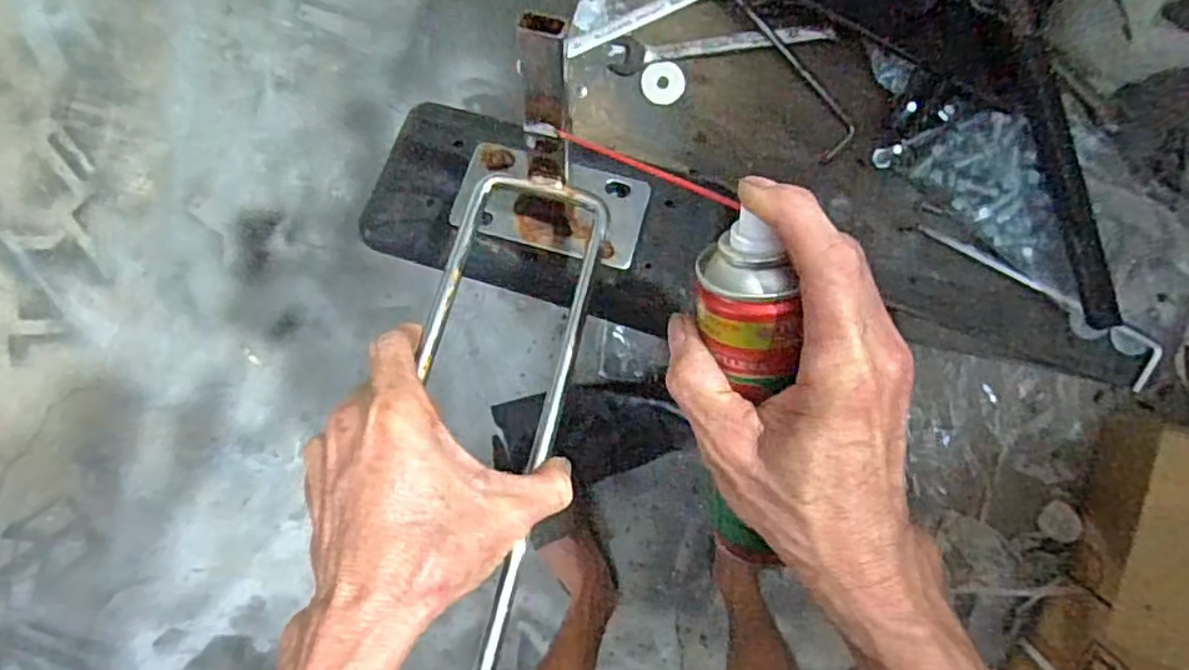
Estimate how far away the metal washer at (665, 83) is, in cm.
48.9
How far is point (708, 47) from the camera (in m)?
0.472
